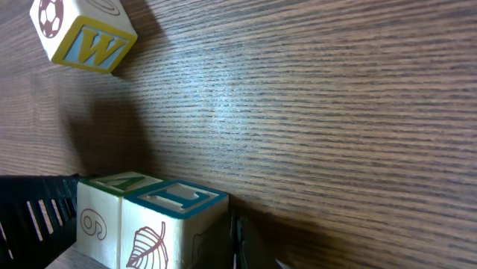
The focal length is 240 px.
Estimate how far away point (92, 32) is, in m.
0.105
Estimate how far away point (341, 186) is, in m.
0.081
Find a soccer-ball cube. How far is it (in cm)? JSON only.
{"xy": [86, 33], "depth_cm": 10.3}
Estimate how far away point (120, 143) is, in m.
0.132
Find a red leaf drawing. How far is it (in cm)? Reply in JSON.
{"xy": [150, 252], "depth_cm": 8.1}
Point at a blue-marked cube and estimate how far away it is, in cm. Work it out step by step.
Location: (171, 211)
Edges: (121, 224), (211, 225)
Size in pixels = sqrt((211 - 121)^2 + (225 - 224)^2) = 90 px
Actual size: about 3.3 cm
Depth = focal length * actual size / size in pixels = 240 * 3.3 / 90 = 8.8 cm
